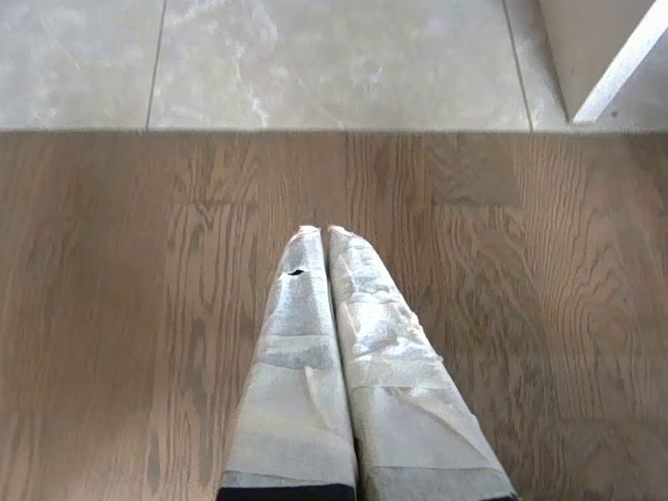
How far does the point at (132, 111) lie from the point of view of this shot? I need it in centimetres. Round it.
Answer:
The point at (132, 111) sits about 89 centimetres away.
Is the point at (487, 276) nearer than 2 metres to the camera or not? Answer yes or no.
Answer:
yes
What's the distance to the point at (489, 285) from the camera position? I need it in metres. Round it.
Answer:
0.80 metres.
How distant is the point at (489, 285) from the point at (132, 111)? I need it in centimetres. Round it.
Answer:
Estimated: 62 centimetres.
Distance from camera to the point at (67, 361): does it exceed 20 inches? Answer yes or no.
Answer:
yes
